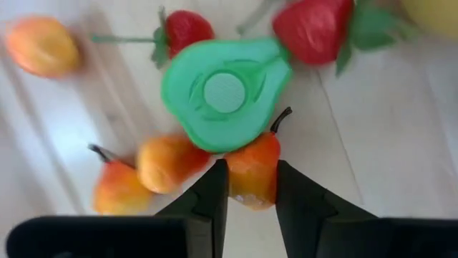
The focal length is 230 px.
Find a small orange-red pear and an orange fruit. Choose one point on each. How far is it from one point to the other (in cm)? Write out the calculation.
Small orange-red pear: at (252, 168), depth ≈ 9.6 cm
Orange fruit: at (168, 161), depth ≈ 11.1 cm
Offset in the image plane ≈ 3.8 cm
Depth offset = 11.1 - 9.6 = 1.5 cm
Distance = sqrt(offset in the image plane^2 + depth offset^2) = sqrt(3.8^2 + 1.5^2) = 4.1 cm
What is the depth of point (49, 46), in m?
0.116
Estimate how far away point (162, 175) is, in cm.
11.1
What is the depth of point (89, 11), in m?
0.129
